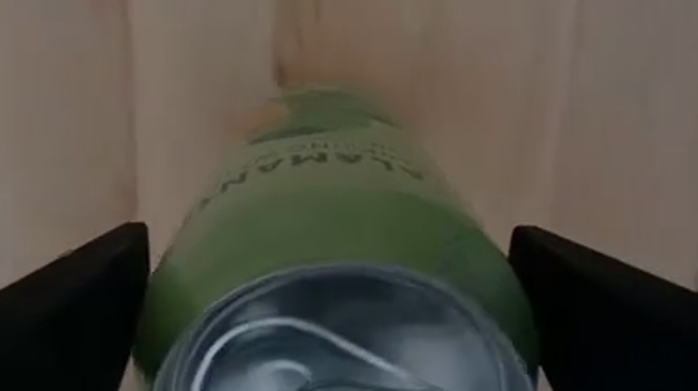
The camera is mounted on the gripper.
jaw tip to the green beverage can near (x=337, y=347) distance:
3.1 centimetres
